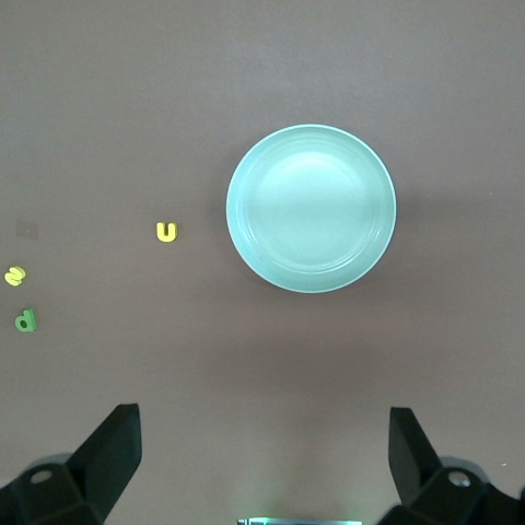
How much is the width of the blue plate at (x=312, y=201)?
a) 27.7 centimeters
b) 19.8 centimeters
b
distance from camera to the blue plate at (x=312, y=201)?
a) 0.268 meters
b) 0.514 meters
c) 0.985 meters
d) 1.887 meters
b
